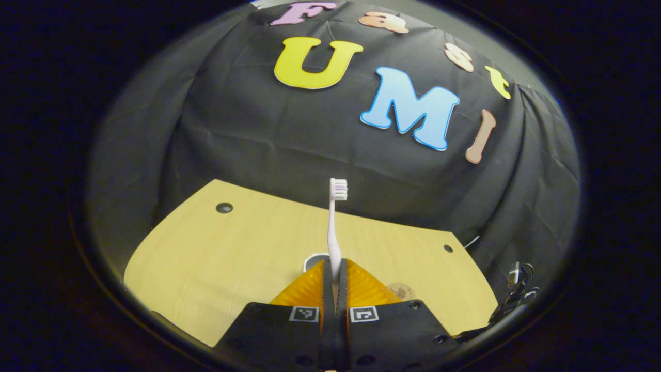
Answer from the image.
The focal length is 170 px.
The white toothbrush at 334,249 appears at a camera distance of 13.6 cm.
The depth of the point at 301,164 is 67.5 cm.
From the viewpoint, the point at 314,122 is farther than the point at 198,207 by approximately 16.5 cm.
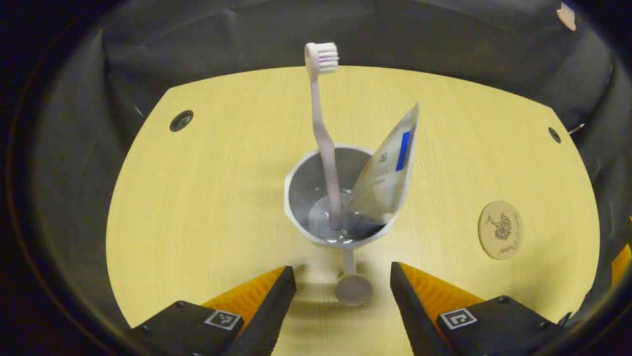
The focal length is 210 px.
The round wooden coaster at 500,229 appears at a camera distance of 20.1 cm.
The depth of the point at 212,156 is 30.2 cm.
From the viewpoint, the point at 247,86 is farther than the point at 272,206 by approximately 12.9 cm.
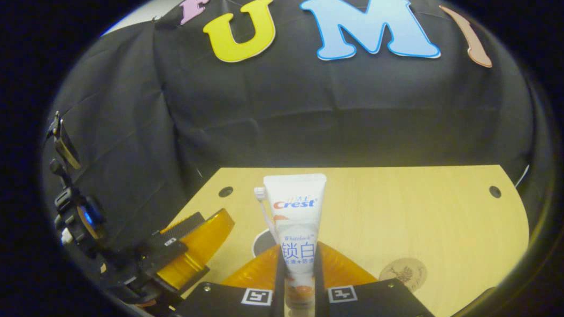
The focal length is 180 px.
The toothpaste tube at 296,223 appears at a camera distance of 11.1 cm.
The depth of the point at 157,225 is 83.4 cm.
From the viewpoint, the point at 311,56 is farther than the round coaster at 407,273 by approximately 27.3 cm.
